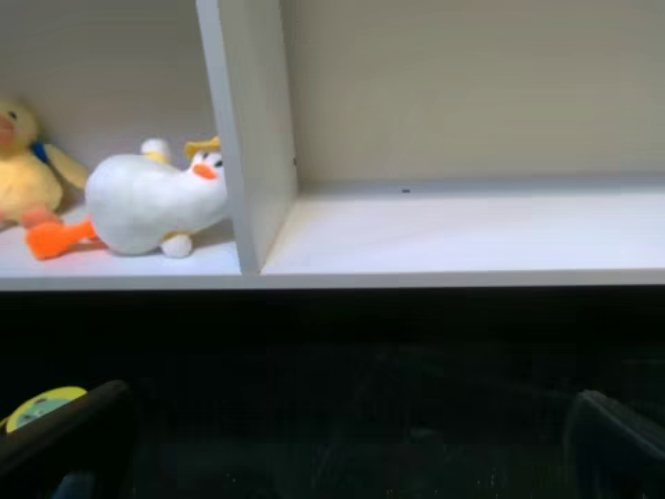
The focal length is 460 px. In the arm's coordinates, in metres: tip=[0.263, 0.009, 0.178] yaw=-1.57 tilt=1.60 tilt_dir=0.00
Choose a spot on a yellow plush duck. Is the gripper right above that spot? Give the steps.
Yellow plush duck: at (9, 171)
Going straight down, the gripper lands: below the image
Error right in the image ≈ -0.311 m
Error up in the image ≈ 0.306 m
Image right, in the arm's axes = (cos(yaw), sin(yaw)) = (cos(-1.57), sin(-1.57)) = (0.001, -1.000)
Image up, in the arm's axes = (-sin(yaw), cos(yaw)) = (1.000, 0.001)
Move = error right × image right + error up × image up = -0.311 × (0.001, -1.000) + 0.306 × (1.000, 0.001) = (0.306, 0.311) m
Goal = tip + move = (0.263, 0.009) + (0.306, 0.311) = (0.569, 0.320) m
Length of the move = √(0.306² + 0.311²) = 0.436 m
Lined up (within 0.02 m)? 0.436 ≥ 0.02, so no
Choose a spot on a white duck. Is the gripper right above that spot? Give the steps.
White duck: at (155, 203)
Going straight down, the gripper lands: below the image
Error right in the image ≈ -0.146 m
Error up in the image ≈ 0.224 m
Image right, in the arm's axes = (cos(yaw), sin(yaw)) = (cos(-1.57), sin(-1.57)) = (0.001, -1.000)
Image up, in the arm's axes = (-sin(yaw), cos(yaw)) = (1.000, 0.001)
Move = error right × image right + error up × image up = -0.146 × (0.001, -1.000) + 0.224 × (1.000, 0.001) = (0.224, 0.146) m
Goal = tip + move = (0.263, 0.009) + (0.224, 0.146) = (0.487, 0.155) m
Length of the move = √(0.224² + 0.146²) = 0.267 m
Lined up (within 0.02 m)? 0.267 ≥ 0.02, so no
